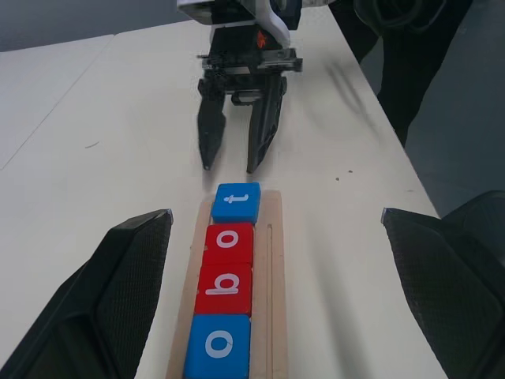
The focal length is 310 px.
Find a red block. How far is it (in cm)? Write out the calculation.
Location: (225, 284)
Edge pixels: (198, 289), (251, 289)
Apparent span = 251 - 198 = 53 px
Physical span: about 2.7 cm
Distance from the camera = focal length * physical span / apparent span = 310 * 2.7 / 53 = 15.8 cm
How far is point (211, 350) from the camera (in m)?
0.14
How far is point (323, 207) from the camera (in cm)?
22.5
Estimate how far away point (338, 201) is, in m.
0.23
